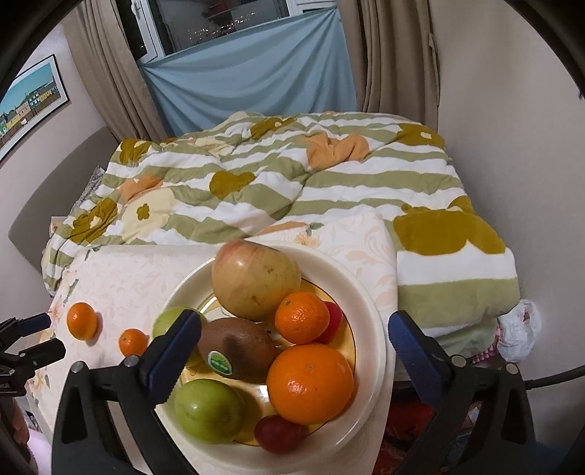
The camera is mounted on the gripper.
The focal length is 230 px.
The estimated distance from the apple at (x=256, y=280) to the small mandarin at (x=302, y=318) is 39mm.
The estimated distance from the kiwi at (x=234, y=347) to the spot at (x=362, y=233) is 166mm.
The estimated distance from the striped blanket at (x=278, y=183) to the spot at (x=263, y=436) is 548mm.
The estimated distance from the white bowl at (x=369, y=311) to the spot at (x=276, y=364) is 74mm.
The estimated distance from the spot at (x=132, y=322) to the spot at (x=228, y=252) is 192mm.
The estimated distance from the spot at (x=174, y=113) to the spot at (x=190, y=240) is 1330mm.
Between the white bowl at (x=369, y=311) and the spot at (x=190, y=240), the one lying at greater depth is the spot at (x=190, y=240).
